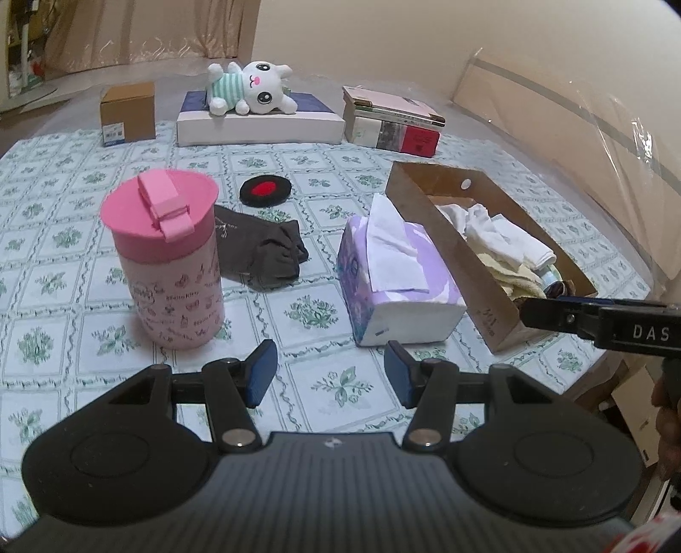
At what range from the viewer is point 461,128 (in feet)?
3.721

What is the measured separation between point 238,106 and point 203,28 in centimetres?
163.9

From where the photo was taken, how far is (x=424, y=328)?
0.961ft

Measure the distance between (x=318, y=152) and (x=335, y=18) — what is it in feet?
3.537

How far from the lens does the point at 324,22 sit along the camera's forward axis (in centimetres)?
115.0

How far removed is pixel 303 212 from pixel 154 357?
28.9 cm

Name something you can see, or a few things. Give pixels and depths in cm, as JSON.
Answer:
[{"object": "pink lidded tumbler", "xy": [165, 255], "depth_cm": 19.3}, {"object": "flat white box", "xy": [259, 123], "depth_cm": 58.2}]

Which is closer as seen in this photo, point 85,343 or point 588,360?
point 85,343

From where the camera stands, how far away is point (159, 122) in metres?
0.635

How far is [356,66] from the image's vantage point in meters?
1.361

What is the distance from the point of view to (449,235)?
15.16 inches

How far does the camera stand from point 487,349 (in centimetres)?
32.5

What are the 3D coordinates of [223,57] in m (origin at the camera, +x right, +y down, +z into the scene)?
(-0.701, -1.357, 1.618)

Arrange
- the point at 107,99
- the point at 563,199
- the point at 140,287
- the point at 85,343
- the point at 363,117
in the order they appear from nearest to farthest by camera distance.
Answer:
the point at 140,287
the point at 85,343
the point at 107,99
the point at 363,117
the point at 563,199

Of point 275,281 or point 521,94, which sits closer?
point 275,281

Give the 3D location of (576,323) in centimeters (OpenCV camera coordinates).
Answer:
(13.1, 2.9, 13.2)

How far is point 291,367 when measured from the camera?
27.3 cm

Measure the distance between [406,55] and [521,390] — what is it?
1.792 m
